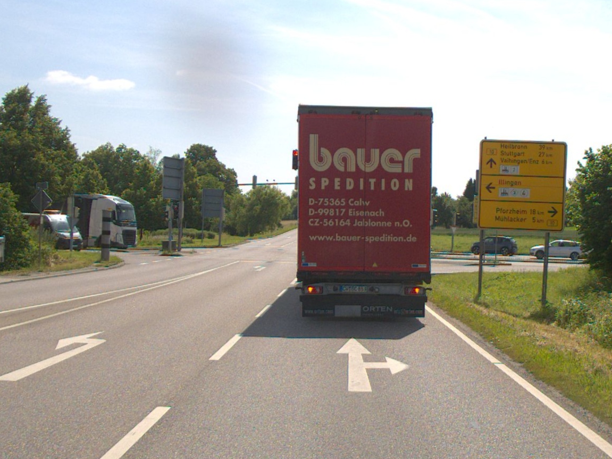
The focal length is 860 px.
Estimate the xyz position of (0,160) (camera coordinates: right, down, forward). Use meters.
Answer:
(-18.13, -3.90, 52.51)

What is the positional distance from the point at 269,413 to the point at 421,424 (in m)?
1.38

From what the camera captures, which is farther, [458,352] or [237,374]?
[458,352]

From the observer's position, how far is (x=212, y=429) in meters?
6.89

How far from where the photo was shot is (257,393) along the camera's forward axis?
8736mm

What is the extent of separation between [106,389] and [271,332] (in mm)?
5693

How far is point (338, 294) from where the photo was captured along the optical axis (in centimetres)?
1856

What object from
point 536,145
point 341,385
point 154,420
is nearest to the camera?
point 154,420

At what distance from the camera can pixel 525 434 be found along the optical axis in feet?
22.8

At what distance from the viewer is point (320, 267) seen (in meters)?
16.1

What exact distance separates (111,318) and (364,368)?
7116 millimetres

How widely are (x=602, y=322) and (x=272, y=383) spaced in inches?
396

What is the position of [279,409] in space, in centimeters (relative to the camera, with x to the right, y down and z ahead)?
(-23, 156, 783)

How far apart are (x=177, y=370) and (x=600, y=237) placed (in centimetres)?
1867

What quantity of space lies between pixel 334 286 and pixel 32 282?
13.8 meters

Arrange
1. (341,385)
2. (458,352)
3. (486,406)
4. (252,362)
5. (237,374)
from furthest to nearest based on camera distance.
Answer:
1. (458,352)
2. (252,362)
3. (237,374)
4. (341,385)
5. (486,406)

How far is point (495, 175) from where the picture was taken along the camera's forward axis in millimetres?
24928

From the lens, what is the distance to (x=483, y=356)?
38.0ft

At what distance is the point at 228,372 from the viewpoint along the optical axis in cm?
987

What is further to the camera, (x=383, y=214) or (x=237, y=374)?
(x=383, y=214)

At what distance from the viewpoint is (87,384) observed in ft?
29.4

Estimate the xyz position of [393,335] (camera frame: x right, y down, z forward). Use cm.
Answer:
(144, 165, 1397)

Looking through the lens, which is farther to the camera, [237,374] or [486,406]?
[237,374]
